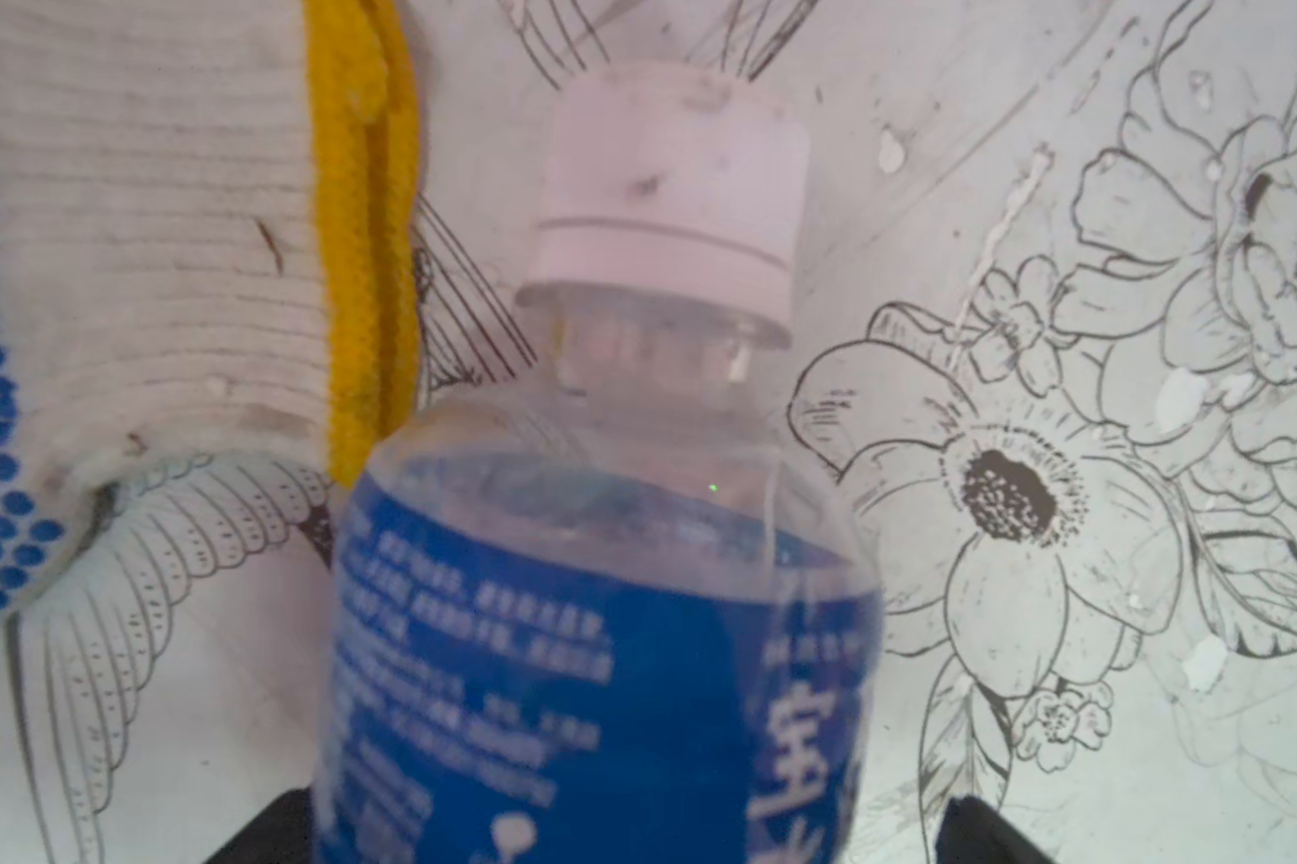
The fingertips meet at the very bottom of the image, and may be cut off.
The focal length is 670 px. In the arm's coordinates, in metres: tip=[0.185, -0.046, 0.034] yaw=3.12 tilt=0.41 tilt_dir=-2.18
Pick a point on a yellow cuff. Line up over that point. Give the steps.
Yellow cuff: pixel (361, 187)
Spot straight below the gripper: (600, 730)
Error right in the image ≈ -0.034 m
Error up in the image ≈ 0.083 m
Image right, in the arm's axes = (cos(yaw), sin(yaw)) = (cos(3.12), sin(3.12)) = (-1.000, 0.022)
Image up, in the arm's axes = (-sin(yaw), cos(yaw)) = (-0.022, -1.000)
Move = error right × image right + error up × image up = -0.034 × (-1.000, 0.022) + 0.083 × (-0.022, -1.000) = (0.032, -0.084) m
New position = tip + move = (0.185, -0.046) + (0.032, -0.084) = (0.217, -0.130) m
Distance to move = √(0.032² + (-0.084)²) = 0.090 m
Lined up already (within 0.02 m)? 0.090 ≥ 0.02, so no
